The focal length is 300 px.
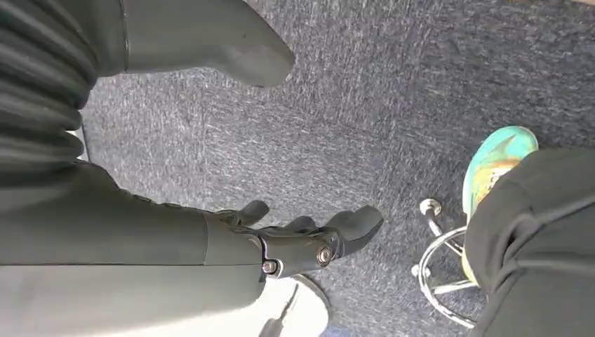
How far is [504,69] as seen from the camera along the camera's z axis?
52.4 cm

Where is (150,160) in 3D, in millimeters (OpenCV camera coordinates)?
(-482, -34, 993)

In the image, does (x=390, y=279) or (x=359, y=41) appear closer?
(x=359, y=41)

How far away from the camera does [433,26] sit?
53.4 centimetres

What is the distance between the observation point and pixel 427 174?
0.665m

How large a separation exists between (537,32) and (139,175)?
1.123 meters

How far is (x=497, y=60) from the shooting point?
0.521 m

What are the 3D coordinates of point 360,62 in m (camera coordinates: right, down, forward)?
(0.126, -0.217, 0.608)

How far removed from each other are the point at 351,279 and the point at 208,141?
23.00 inches

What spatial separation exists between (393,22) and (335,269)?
67.6cm

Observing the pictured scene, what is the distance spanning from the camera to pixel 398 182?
0.701m

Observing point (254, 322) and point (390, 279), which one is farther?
point (254, 322)

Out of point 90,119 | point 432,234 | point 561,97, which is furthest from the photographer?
point 90,119

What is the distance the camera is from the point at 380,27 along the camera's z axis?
0.564 meters

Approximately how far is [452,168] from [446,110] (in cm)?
12.9

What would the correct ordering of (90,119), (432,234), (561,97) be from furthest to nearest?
(90,119)
(432,234)
(561,97)

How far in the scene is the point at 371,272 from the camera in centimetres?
86.1

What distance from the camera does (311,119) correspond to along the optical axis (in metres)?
0.706

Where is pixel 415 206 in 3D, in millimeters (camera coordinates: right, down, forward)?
(278, 84, 713)

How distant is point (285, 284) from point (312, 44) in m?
0.723

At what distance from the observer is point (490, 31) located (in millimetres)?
507

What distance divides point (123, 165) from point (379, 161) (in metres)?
0.873

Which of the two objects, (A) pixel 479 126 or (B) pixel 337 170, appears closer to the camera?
(A) pixel 479 126
